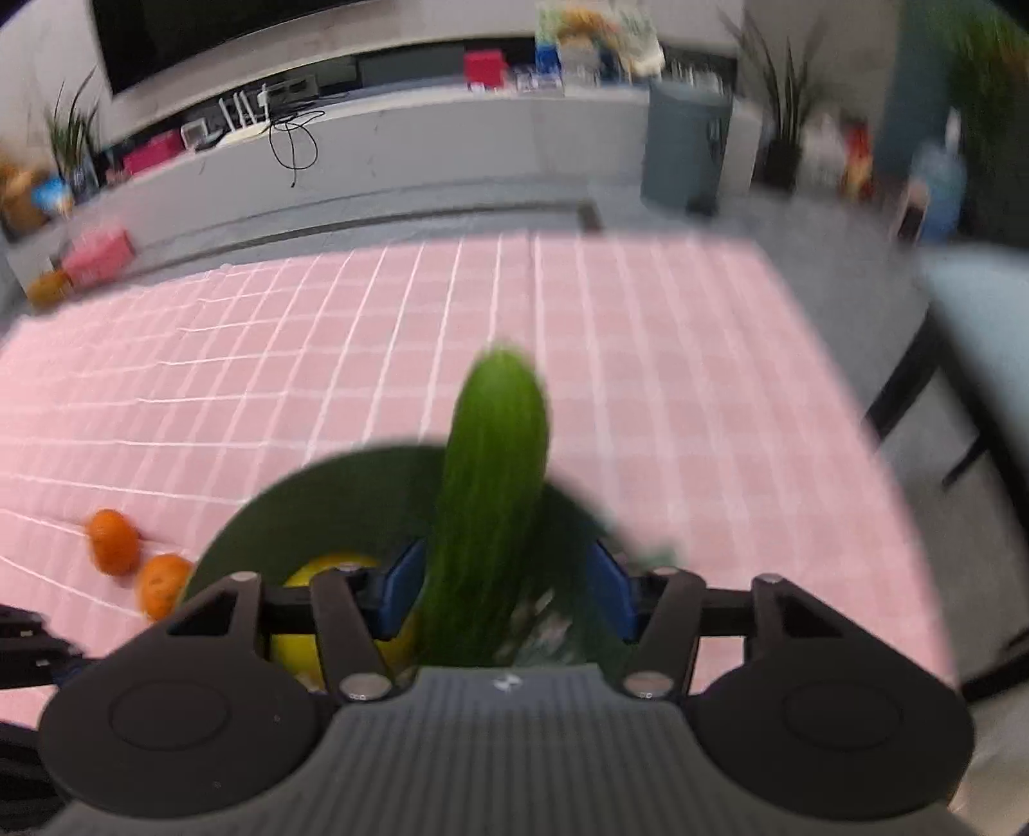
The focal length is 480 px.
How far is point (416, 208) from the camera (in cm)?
138.9
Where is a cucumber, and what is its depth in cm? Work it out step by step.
Pixel: (494, 462)
Opposite edges: (438, 501), (533, 516)
Size in pixels = sqrt((533 - 438)^2 + (516 - 501)^2) = 96 px
Real size: about 3.1 cm
Depth = focal length * real size / size in pixels = 480 * 3.1 / 96 = 15.5 cm
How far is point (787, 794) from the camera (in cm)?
3.3
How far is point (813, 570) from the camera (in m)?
0.235
